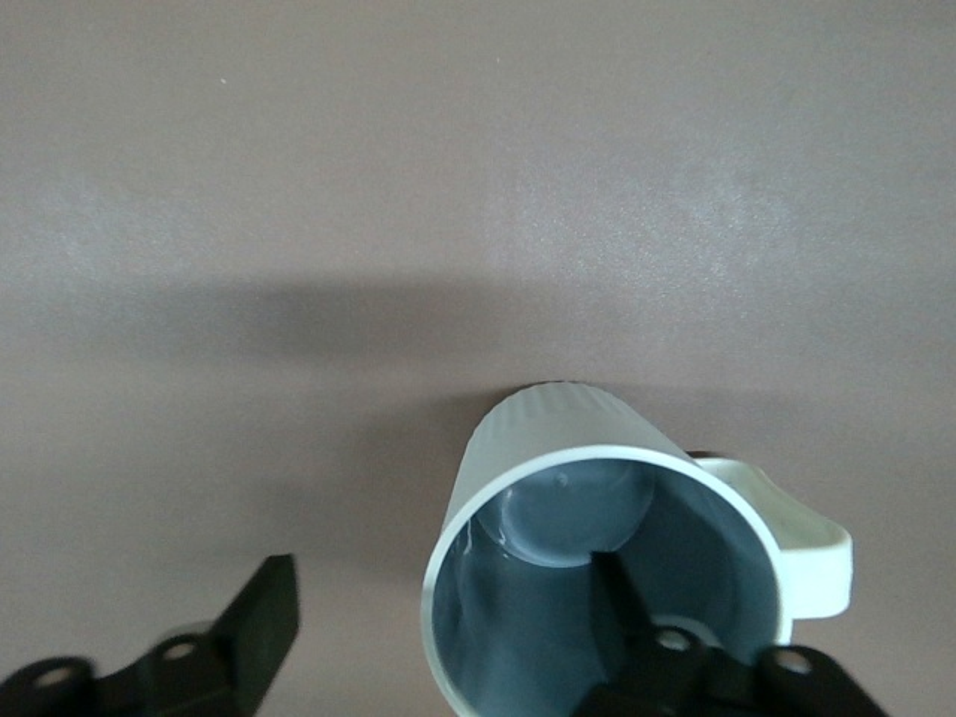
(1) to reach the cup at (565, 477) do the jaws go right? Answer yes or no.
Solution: yes
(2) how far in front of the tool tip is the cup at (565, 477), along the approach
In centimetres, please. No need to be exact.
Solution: 6cm
